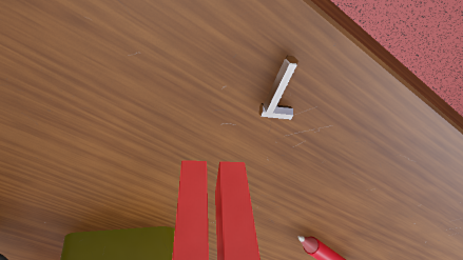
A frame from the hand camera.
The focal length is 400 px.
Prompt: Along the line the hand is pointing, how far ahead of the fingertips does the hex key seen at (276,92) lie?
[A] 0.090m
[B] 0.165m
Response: A

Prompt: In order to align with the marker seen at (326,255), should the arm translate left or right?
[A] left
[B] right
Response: B

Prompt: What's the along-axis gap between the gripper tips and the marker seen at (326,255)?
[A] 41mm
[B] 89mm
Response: B

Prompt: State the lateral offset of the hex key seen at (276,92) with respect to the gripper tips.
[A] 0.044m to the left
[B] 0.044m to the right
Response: B

